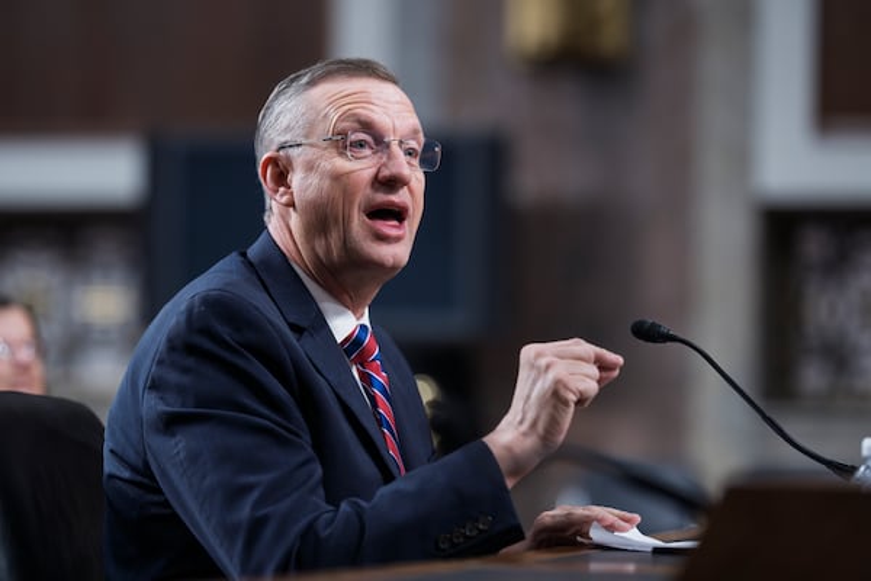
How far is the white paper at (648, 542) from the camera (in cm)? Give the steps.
Edge pixels: (588, 534), (697, 546)
True size parallel to the image plane ≈ 15.8 cm
Size in the image = √((697 - 588)² + (546 - 534)²) = 110 px
Focal length ≈ 3210 px
Depth = focal length × true size / size in the image = 3210 × 15.8 / 110 = 461.1 cm
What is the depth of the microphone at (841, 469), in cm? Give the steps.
Edge pixels: (634, 321), (870, 482)
True size parallel to the image plane ≈ 43.9 cm
Size in the image = √((870 - 634)² + (482 - 321)²) = 286 px
Depth = focal length × true size / size in the image = 3210 × 43.9 / 286 = 492.7 cm
